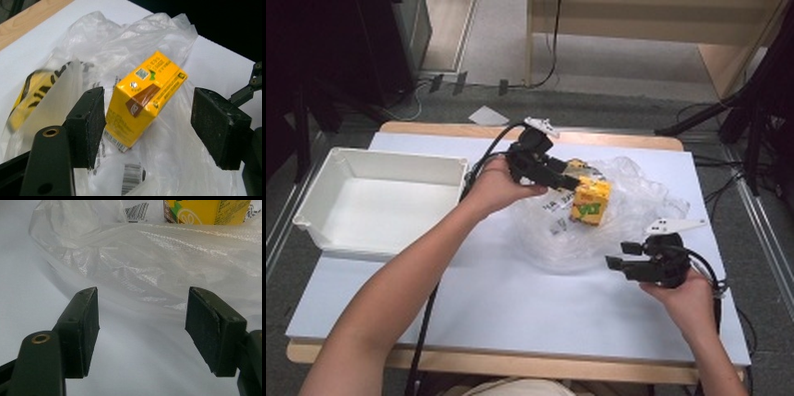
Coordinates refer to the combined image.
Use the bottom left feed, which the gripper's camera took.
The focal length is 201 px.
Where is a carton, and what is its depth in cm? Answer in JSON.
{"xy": [207, 205], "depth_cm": 14.3}
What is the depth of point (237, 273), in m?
0.158
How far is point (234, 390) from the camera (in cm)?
12.8
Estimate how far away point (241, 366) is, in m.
0.071
